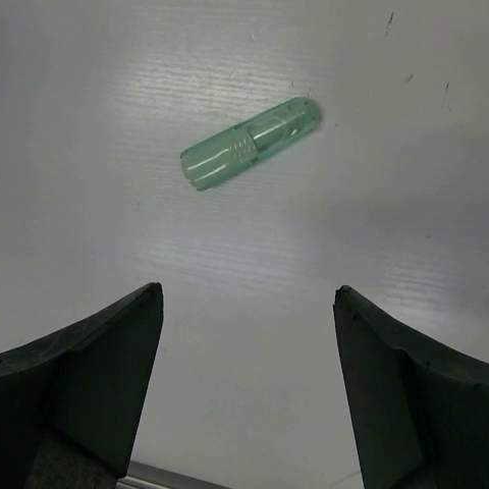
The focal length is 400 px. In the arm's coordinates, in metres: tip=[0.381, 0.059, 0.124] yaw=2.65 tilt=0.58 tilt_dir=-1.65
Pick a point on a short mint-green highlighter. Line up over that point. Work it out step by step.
Short mint-green highlighter: at (234, 150)
Going straight down, the gripper lands at: (300, 216)
Offset right in the picture ≈ -0.036 m
Offset up in the picture ≈ 0.041 m
Picture right, in the arm's axes = (cos(yaw), sin(yaw)) = (cos(2.65), sin(2.65)) = (-0.882, 0.472)
Picture up, in the arm's axes = (-sin(yaw), cos(yaw)) = (-0.472, -0.882)
Move = offset right * picture right + offset up * picture up = -0.036 * (-0.882, 0.472) + 0.041 * (-0.472, -0.882) = (0.012, -0.053) m
Goal = tip + move = (0.381, 0.059) + (0.012, -0.053) = (0.393, 0.006) m
Distance to move = sqrt(0.012^2 + (-0.053)^2) = 0.054 m
Already lined up (within 0.02 m)? 0.054 >= 0.02, so no
